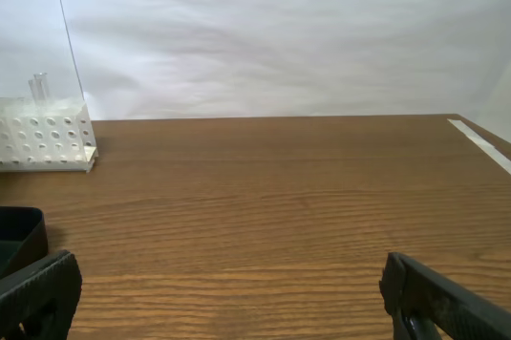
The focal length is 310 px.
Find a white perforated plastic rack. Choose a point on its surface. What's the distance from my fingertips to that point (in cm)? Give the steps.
Where the fingertips would meet: pixel (230, 271), depth ≈ 9.9 cm
White perforated plastic rack: pixel (7, 135), depth ≈ 42.5 cm
Ahead = object depth - fingertip depth = 42.5 - 9.9 = 32.6 cm
Right of the fingertips ≈ -30.5 cm
Down from the fingertips ≈ -8.5 cm
Total distance = √(ahead² + right² + down²) = √(32.6² + (-30.5)² + (-8.5)²) = 45.4 cm
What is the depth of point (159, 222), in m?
0.370
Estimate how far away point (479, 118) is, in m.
0.651
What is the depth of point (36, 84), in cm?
41.6
